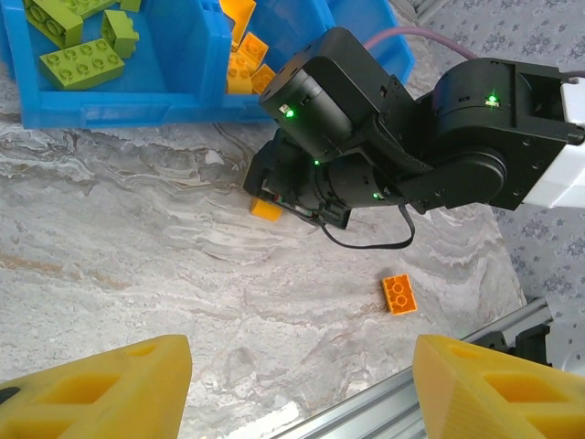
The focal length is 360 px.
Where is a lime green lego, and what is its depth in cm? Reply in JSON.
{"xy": [84, 66], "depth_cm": 32.7}
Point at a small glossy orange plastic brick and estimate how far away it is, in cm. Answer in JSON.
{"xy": [398, 292], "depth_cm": 46.3}
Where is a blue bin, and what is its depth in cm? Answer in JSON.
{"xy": [171, 82], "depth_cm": 37.6}
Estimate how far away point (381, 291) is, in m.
0.478
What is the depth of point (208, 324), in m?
0.339
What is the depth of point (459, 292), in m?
0.573
